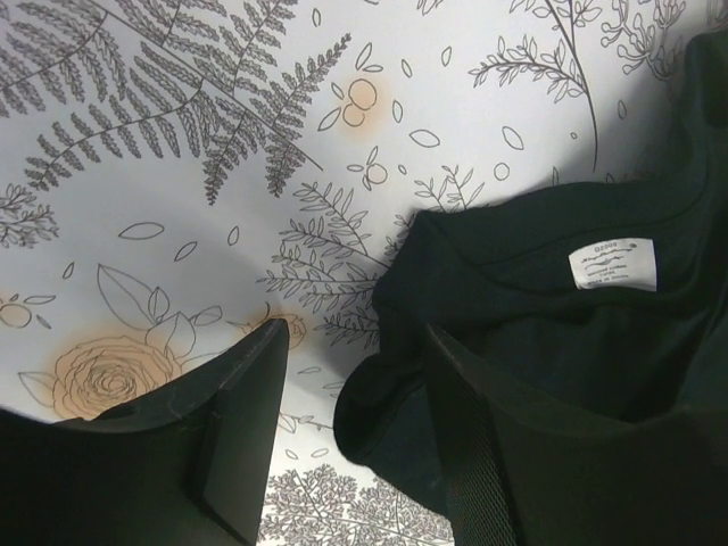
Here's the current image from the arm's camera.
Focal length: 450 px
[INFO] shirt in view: yep
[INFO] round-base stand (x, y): can't see any round-base stand
